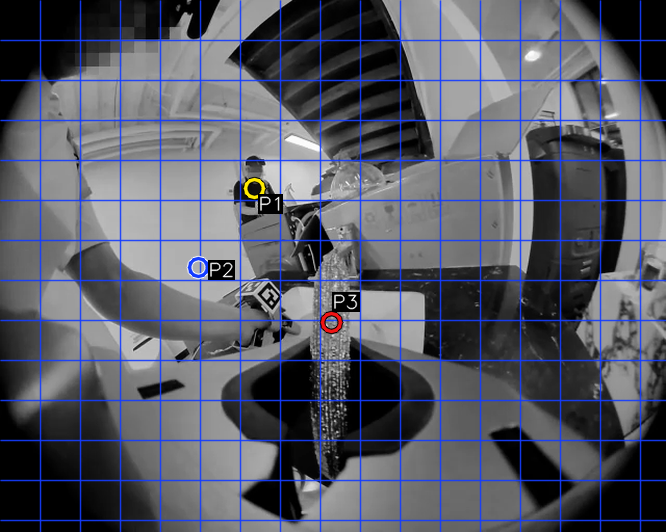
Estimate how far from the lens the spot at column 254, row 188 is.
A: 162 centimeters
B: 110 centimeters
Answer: A
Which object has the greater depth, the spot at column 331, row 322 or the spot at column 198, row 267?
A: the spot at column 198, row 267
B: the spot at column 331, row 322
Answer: A
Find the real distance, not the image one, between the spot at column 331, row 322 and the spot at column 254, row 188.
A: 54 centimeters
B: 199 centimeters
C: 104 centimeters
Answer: B
